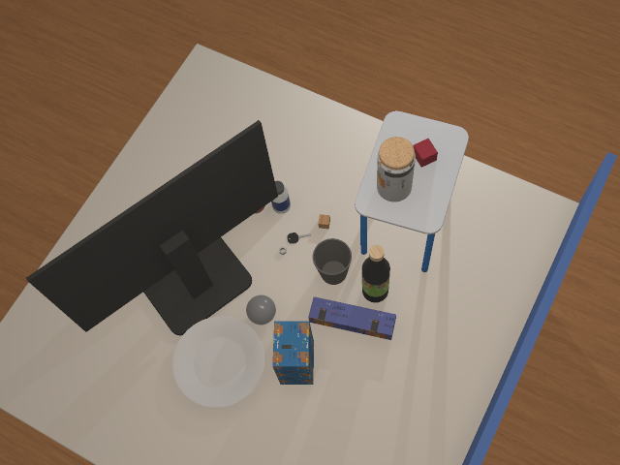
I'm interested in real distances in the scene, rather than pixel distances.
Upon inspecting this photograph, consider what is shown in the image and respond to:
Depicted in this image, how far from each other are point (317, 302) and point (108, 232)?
20.88 inches

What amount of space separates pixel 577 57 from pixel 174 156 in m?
1.55

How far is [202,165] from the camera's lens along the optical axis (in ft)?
4.70

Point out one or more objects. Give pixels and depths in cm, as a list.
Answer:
- block (425,152): 158.2 cm
- plate (218,361): 173.5 cm

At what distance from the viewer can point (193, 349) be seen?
1.75 m

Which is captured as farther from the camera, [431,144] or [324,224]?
[324,224]

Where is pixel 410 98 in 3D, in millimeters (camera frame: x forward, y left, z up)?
(2707, -347, 465)

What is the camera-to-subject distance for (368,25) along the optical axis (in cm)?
284.4

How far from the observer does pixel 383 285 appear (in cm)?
167.5

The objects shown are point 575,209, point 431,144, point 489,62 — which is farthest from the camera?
point 489,62

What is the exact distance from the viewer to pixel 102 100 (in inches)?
109.78

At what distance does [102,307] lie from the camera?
1598 millimetres

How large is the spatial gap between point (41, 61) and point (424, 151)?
183.7 centimetres

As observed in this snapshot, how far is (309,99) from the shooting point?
78.78 inches

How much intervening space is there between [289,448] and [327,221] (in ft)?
1.71

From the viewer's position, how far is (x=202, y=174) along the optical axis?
57.42 inches

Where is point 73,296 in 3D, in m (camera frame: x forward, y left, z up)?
(1.491, 0.452, -0.123)

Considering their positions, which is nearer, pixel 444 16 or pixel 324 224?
pixel 324 224
